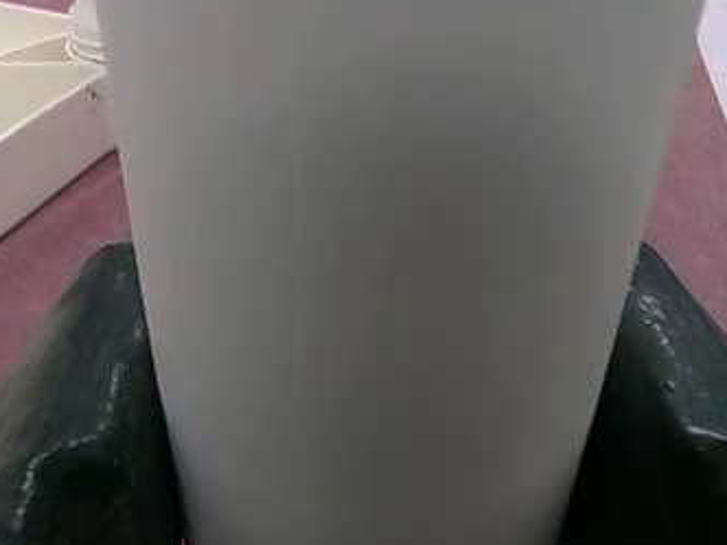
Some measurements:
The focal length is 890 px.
<question>how far away is point (x=226, y=119) from the camera in this shot
Measure in millimeters. Reply in plain English.</question>
<answer>The camera is 60 millimetres from point (x=226, y=119).</answer>
<question>Which one is more in the foreground, point (x=38, y=219) or point (x=614, y=460)? Reply in plain English.</question>
<answer>Point (x=614, y=460) is the nearer one.</answer>
<question>How far do you reckon point (x=614, y=460) is from point (x=377, y=128), in millimeters? Reply in plain English.</question>
<answer>Approximately 30 millimetres.</answer>
<question>Depth estimate for point (x=377, y=128), please. Measure in millimeters. Reply in plain English.</question>
<answer>Around 61 millimetres.</answer>
<question>How far from the camera would you say point (x=561, y=482) is, in millimeters? Reply in plain English.</question>
<answer>70 millimetres or so.</answer>
<question>I need the actual distance from point (x=561, y=482) to point (x=226, y=119), not the on-screen one. Measure in millimeters. Reply in plain English.</question>
<answer>I get 37 millimetres.</answer>
